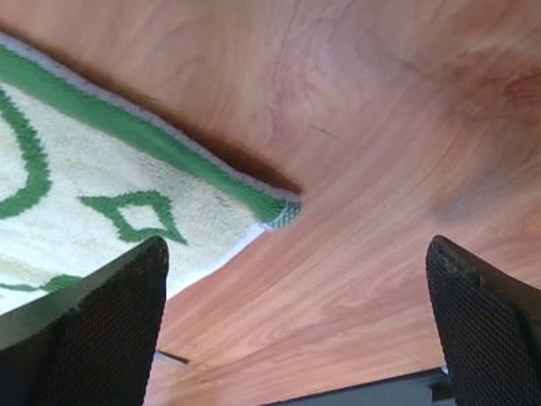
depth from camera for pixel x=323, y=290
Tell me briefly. Measured from the camera, pixel x=323, y=290 is 20.9 cm away.
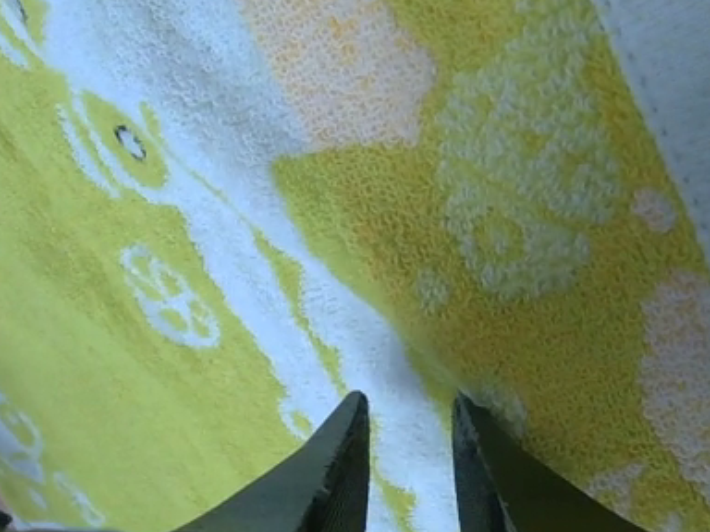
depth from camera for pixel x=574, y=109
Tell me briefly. Measured from the camera, pixel x=574, y=109 is 9.8 cm away.
